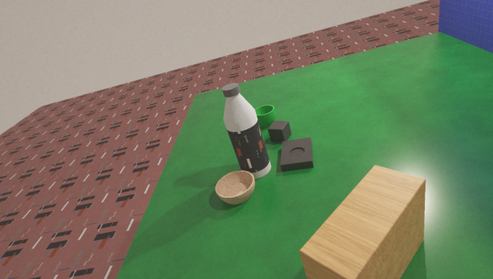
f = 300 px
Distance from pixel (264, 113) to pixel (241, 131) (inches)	9.8
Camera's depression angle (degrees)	30
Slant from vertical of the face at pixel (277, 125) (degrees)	90
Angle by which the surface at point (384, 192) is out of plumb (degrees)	90
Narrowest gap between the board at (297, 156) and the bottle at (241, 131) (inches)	0.9
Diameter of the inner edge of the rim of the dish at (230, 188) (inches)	2.7
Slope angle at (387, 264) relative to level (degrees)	90
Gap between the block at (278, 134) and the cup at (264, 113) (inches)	1.4
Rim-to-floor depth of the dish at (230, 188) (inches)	0.9
